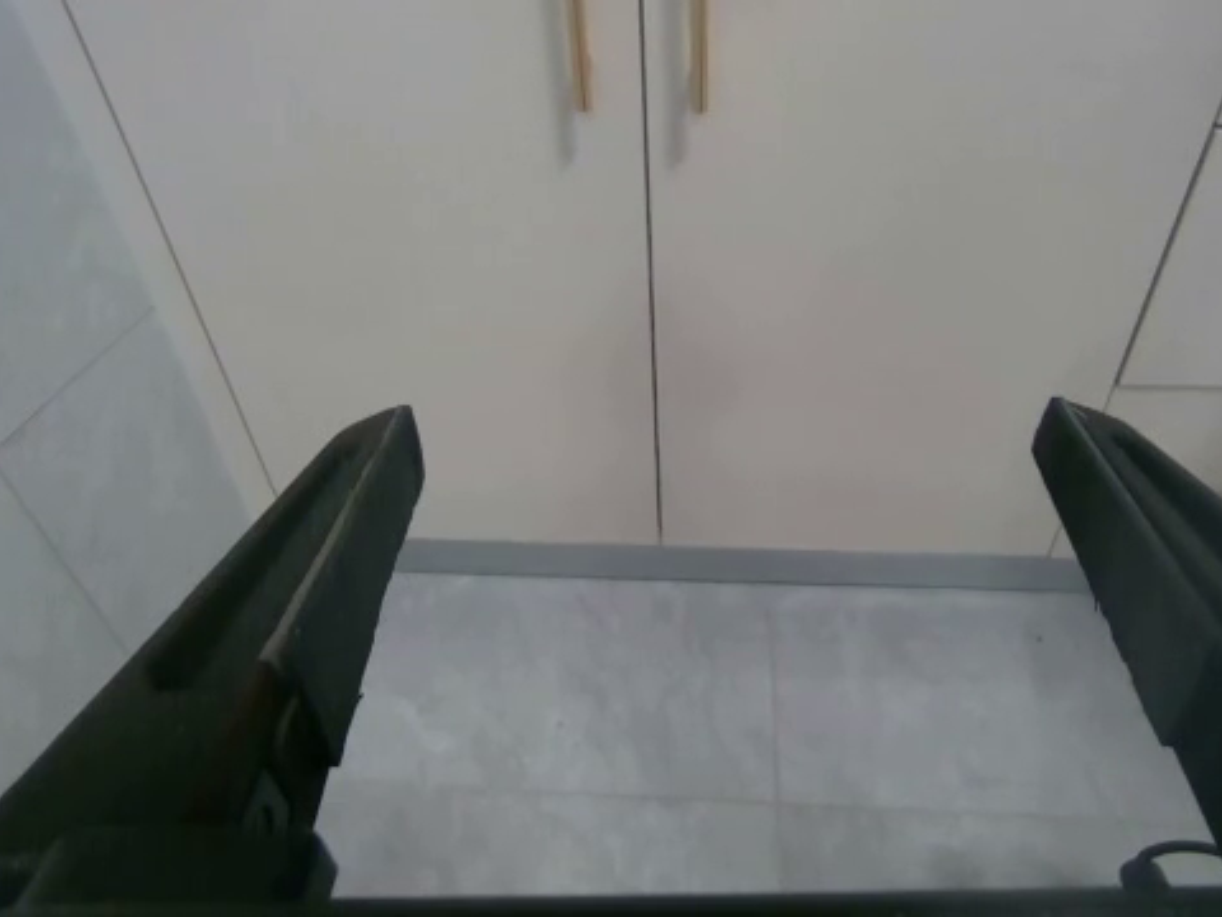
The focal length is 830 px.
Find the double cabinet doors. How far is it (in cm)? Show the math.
Location: (882, 255)
Edges: (187, 276), (1151, 276)
Size in pixels = 1151 - 187 = 964 px
Actual size ≈ 83.4 cm
Depth = focal length · actual size / size in pixels = 830 · 83.4 / 964 = 71.8 cm
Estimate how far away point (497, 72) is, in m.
0.608
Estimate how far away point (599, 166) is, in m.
0.653
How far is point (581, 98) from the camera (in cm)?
59.9
